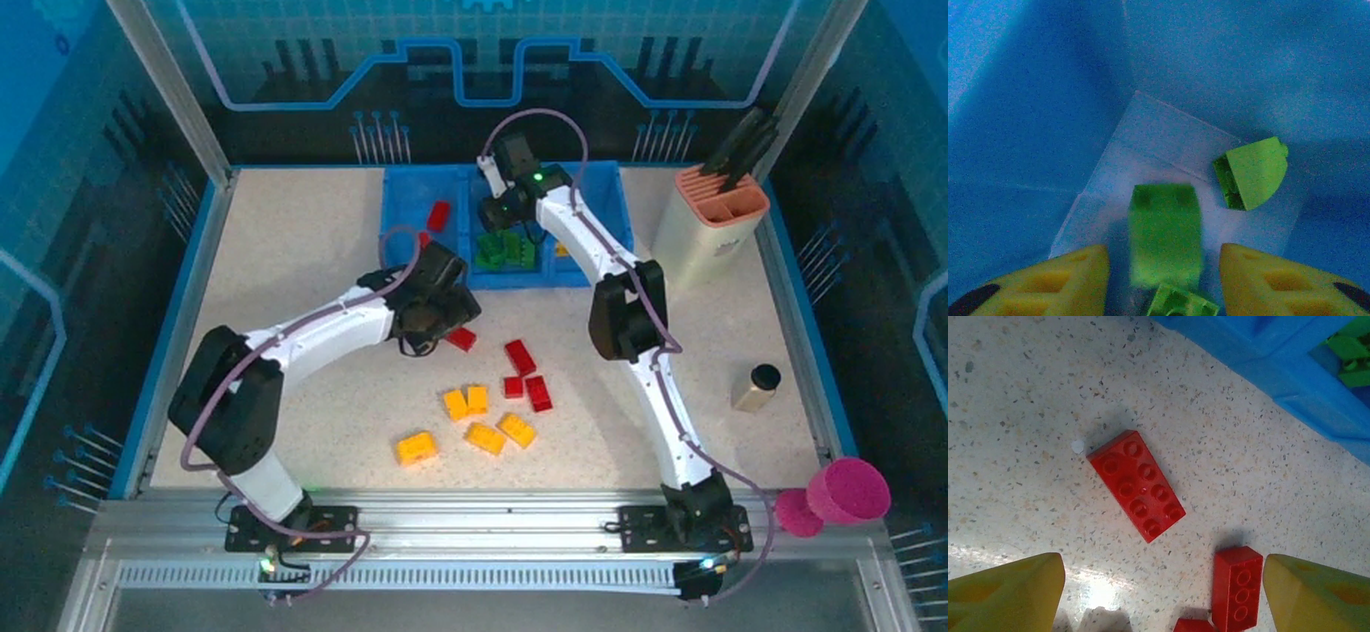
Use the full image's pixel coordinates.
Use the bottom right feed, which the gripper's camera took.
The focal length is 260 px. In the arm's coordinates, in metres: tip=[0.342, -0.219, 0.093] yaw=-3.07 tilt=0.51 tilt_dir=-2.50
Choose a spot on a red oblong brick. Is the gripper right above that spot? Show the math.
Red oblong brick: at (1136, 485)
Where the gripper would land: (1109, 504)
Gap right in the image ≈ 0.012 m
Gap up in the image ≈ 0.015 m
Image right, in the arm's axes = (cos(yaw), sin(yaw)) = (cos(-3.07), sin(-3.07)) = (-0.997, -0.072)
Image up, in the arm's axes = (-sin(yaw), cos(yaw)) = (0.072, -0.997)
Move = gap right · image right + gap up · image up = 0.012 · (-0.997, -0.072) + 0.015 · (0.072, -0.997) = (-0.011, -0.016) m
Target = tip + move = (0.342, -0.219) + (-0.011, -0.016) = (0.331, -0.235) m
Length of the move = √((-0.011)² + (-0.016)²) = 0.019 m
Lined up (within 0.02 m)? 0.019 < 0.02, so yes
